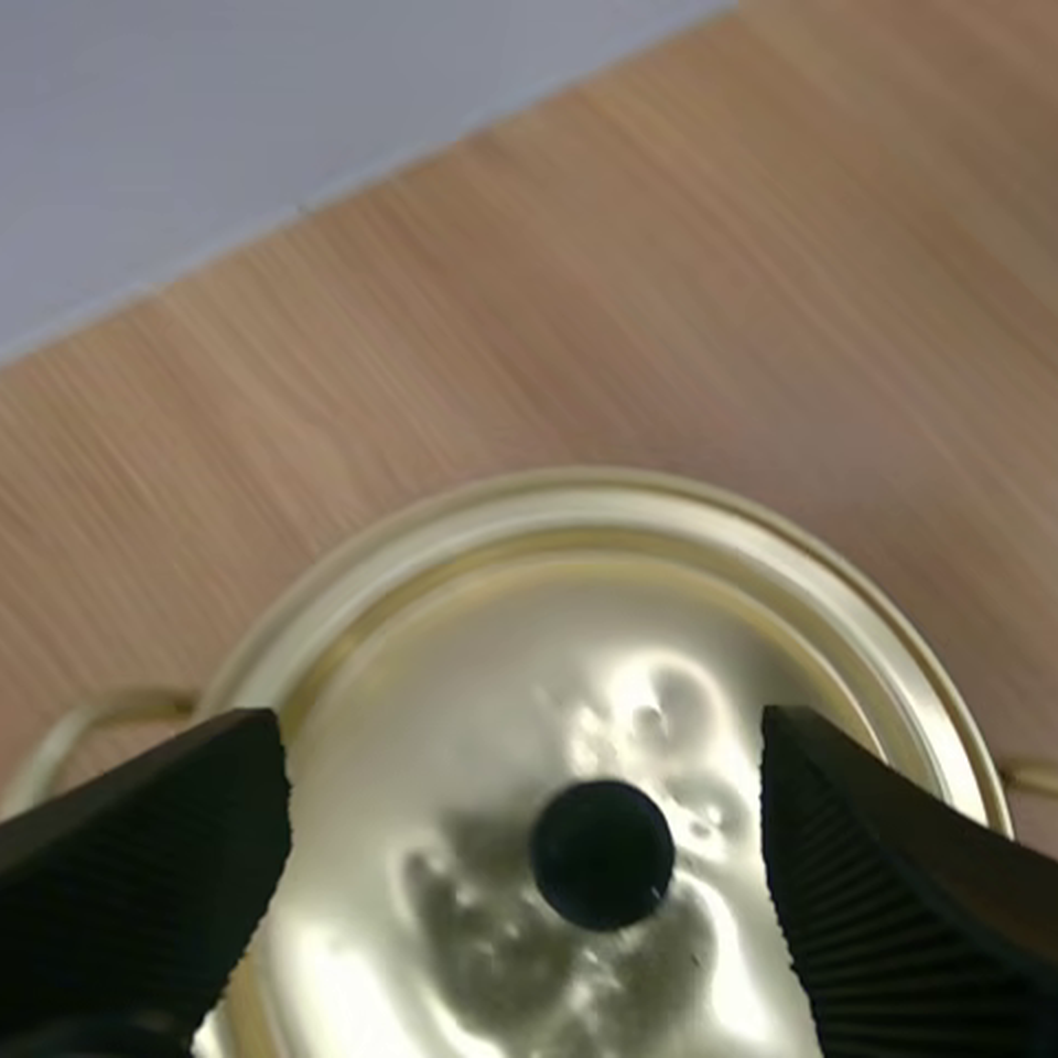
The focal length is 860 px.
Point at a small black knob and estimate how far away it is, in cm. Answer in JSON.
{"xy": [600, 843], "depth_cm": 14.8}
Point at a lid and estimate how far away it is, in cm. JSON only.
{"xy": [521, 682], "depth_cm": 18.4}
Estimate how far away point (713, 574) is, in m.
0.20
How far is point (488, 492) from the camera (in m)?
0.20
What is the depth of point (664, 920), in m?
0.17
